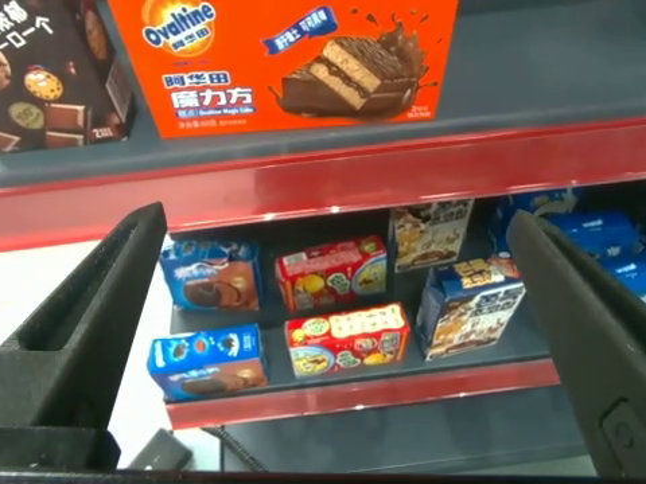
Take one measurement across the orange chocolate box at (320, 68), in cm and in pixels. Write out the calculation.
Physical size: about 18.1 cm
Edges: (135, 68), (444, 68)
Size in pixels = 444 - 135 = 309 px
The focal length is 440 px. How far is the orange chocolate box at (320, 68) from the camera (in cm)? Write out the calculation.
Distance = focal length * physical size / size in pixels = 440 * 18.1 / 309 = 25.8 cm
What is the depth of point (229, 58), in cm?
25.2
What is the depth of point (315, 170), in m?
0.282
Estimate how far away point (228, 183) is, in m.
0.283
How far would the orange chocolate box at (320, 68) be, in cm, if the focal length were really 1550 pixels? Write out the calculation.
Distance = focal length * physical size / size in pixels = 1550 * 18.1 / 309 = 90.8 cm
